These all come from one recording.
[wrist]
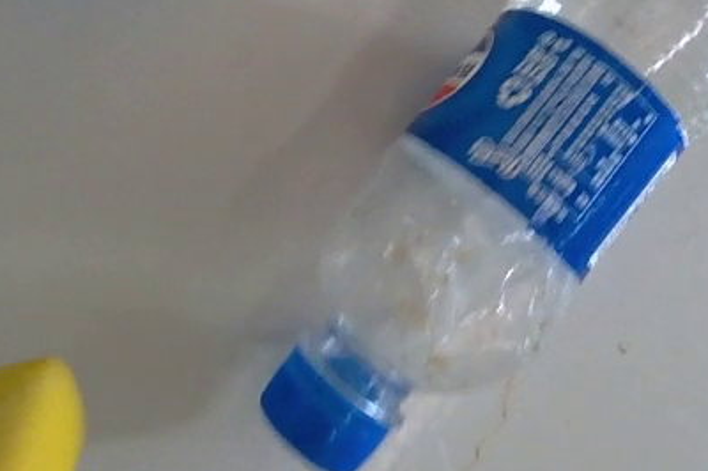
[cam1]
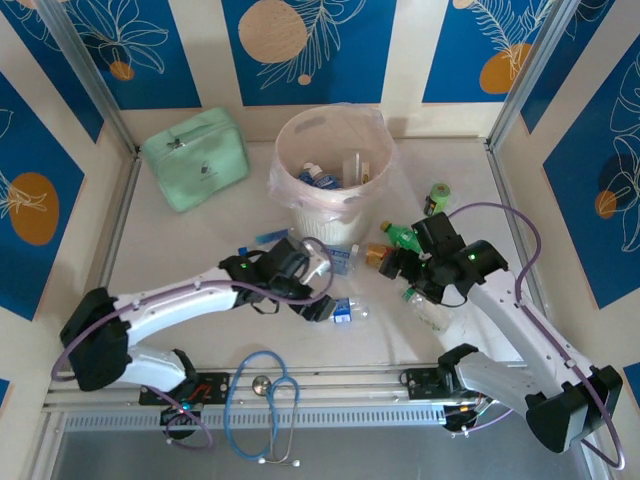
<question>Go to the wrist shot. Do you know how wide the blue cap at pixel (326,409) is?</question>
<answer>0.016 m wide.</answer>
